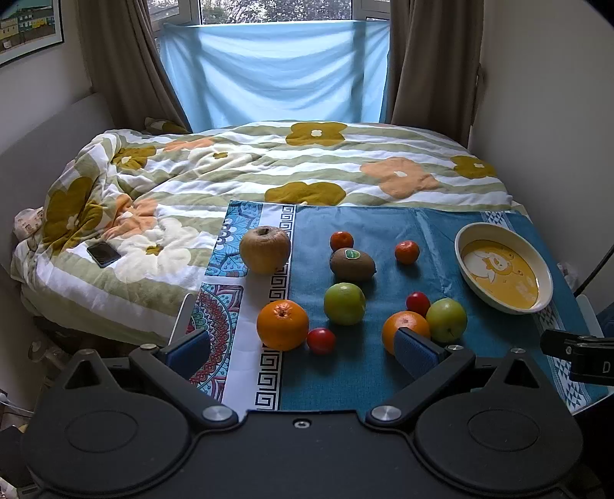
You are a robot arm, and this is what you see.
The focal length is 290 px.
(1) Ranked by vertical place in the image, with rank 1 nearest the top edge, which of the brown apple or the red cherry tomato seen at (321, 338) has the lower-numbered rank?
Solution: the brown apple
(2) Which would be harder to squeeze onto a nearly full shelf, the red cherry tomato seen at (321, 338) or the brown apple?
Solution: the brown apple
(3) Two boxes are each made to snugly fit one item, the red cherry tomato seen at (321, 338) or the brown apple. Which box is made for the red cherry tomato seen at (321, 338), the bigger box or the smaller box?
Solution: the smaller box
